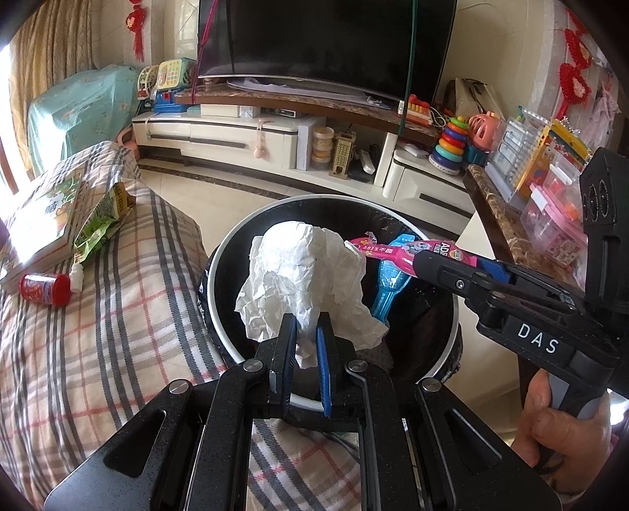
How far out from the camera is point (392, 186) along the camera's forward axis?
0.934 meters

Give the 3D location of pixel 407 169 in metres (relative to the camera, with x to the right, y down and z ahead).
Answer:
(0.414, -0.353, 0.851)

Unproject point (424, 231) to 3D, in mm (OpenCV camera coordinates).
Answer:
(558, -123, 1007)

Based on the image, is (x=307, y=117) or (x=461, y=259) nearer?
(x=461, y=259)

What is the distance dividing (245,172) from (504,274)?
1.216 meters

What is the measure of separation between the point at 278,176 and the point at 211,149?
1.280ft

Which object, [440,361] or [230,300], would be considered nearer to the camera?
[440,361]

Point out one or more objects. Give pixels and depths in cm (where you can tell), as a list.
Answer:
- marble-topped shelf (503, 228): 38.0 cm
- crumpled white tissue (303, 271): 11.4 cm
- small red can (43, 289)
- green pouch (100, 226): 19.4 cm
- book (43, 220)
- round trash bin (220, 256): 18.3 cm

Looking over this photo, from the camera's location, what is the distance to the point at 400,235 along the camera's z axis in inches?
9.24

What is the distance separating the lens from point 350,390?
0.070m

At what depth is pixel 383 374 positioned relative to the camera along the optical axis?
72mm

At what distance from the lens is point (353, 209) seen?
9.77 inches

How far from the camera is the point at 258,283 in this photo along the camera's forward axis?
0.124 m

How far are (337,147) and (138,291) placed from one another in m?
0.992

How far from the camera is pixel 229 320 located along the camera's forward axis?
15.7cm

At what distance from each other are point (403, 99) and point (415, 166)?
32.3 cm

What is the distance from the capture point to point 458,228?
0.920 m

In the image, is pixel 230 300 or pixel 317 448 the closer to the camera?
pixel 317 448
